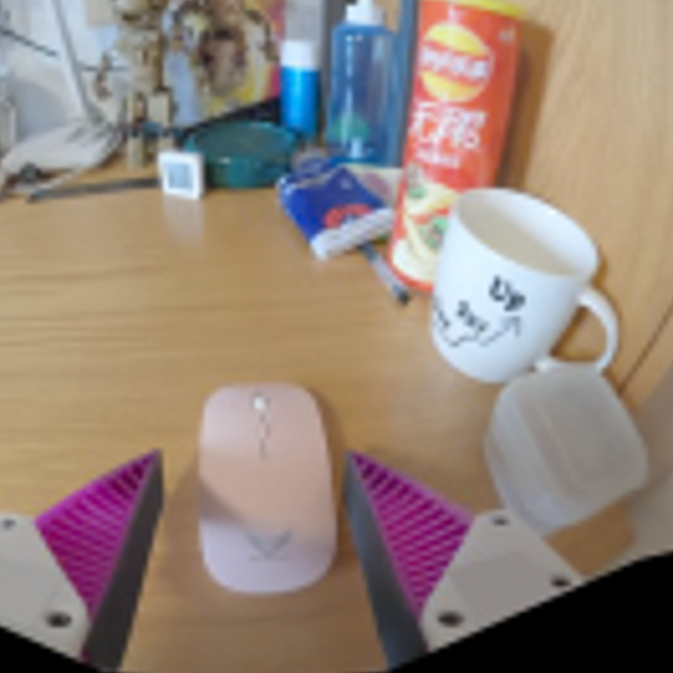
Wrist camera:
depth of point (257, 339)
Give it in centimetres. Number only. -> 28
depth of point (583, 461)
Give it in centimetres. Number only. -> 19
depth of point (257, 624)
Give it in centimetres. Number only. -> 16
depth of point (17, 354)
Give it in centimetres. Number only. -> 24
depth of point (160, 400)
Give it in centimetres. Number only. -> 24
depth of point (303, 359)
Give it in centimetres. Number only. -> 27
